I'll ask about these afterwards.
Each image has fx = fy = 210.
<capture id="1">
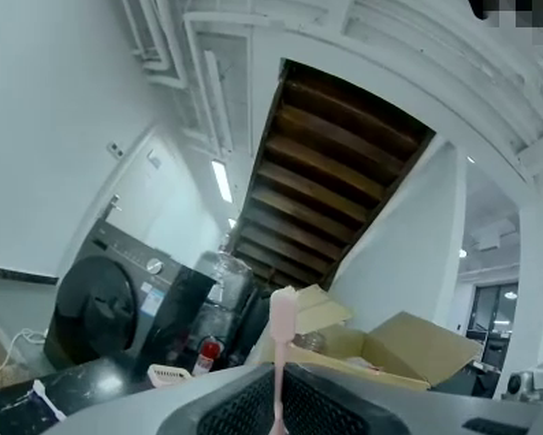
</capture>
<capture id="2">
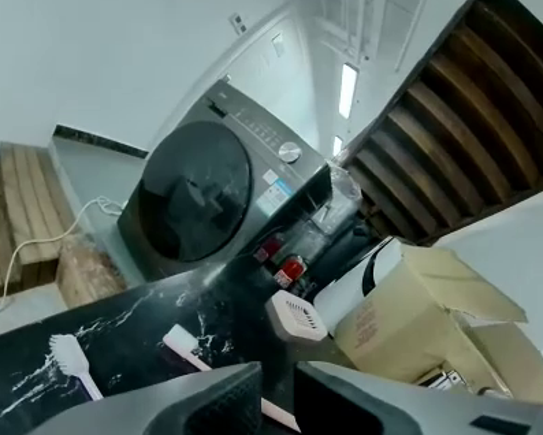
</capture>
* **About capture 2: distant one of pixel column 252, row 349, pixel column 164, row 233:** Pixel column 164, row 233
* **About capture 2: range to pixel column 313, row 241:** 1.48 metres
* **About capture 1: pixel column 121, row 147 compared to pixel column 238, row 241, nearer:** Pixel column 121, row 147
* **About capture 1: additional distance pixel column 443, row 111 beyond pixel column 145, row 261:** 0.30 metres
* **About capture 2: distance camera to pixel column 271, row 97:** 2.61 metres
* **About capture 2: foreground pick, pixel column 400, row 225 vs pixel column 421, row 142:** Pixel column 421, row 142
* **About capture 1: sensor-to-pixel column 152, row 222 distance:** 2.83 metres
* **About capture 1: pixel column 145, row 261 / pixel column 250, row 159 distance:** 2.18 metres
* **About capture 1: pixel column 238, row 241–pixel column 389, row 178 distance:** 1.84 metres
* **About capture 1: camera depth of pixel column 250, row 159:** 2.73 metres
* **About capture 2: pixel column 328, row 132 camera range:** 4.38 metres
